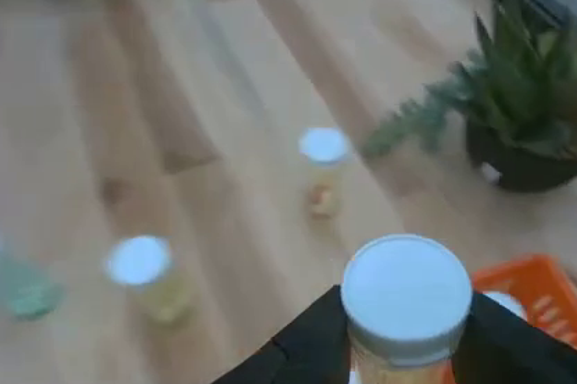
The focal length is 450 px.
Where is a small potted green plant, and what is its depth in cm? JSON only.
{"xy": [529, 90], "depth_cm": 24.6}
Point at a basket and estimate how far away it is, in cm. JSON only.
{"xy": [529, 277], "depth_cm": 23.5}
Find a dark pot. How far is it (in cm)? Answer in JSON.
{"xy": [531, 172], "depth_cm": 28.5}
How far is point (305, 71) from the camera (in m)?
0.377
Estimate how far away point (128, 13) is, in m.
0.400
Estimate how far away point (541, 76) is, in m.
0.245
